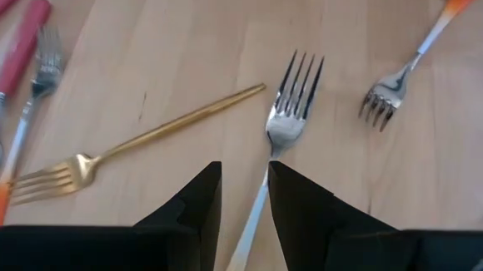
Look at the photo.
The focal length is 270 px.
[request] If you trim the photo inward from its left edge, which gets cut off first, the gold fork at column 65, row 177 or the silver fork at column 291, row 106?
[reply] The gold fork
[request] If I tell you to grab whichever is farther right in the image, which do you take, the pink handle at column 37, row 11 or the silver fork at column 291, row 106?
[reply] The silver fork
